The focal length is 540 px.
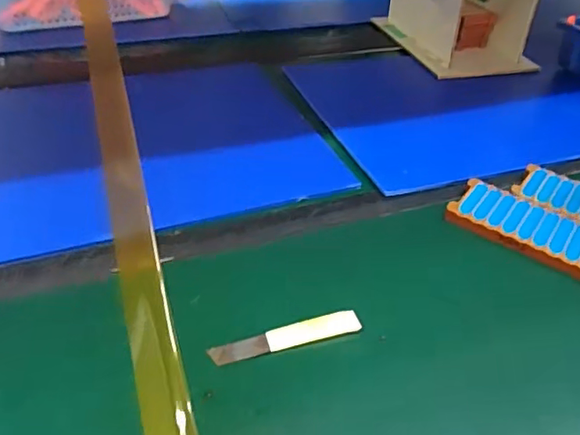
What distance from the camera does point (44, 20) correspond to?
101.3 cm

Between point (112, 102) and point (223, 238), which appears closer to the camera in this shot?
point (112, 102)

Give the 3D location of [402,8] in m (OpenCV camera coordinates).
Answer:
(0.227, -0.420, 1.066)

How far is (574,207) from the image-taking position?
1.914ft

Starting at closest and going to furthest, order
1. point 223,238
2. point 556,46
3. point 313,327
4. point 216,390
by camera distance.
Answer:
point 216,390
point 313,327
point 223,238
point 556,46

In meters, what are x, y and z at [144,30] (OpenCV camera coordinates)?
(-0.291, -0.373, 1.084)

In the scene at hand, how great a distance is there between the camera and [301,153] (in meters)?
0.680

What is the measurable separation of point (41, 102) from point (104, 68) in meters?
0.363

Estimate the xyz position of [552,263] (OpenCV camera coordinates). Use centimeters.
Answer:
(25.8, 4.5, 52.6)

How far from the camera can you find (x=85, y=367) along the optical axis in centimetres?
44.7

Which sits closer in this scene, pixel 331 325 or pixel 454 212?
pixel 331 325

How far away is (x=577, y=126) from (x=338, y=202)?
537 mm

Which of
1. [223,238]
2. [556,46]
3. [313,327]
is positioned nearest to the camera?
[313,327]

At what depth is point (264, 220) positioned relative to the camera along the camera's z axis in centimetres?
57.3

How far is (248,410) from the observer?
0.391m

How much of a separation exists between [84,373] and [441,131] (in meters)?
0.789

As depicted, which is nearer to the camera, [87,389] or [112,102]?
[87,389]

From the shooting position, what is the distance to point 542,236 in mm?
542

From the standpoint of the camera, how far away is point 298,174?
2.148ft

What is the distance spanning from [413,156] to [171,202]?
585 mm

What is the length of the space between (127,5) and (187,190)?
59.8cm

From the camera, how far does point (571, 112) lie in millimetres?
896

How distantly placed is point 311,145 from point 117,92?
27.6 cm
